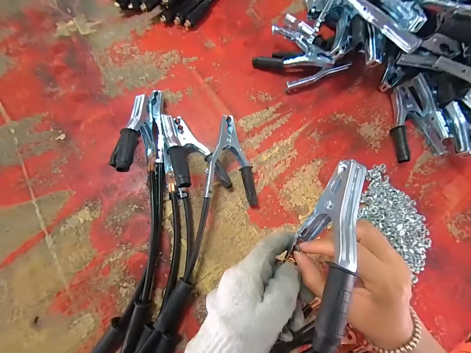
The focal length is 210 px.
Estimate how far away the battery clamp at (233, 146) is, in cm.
32.8
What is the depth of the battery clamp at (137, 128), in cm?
32.3
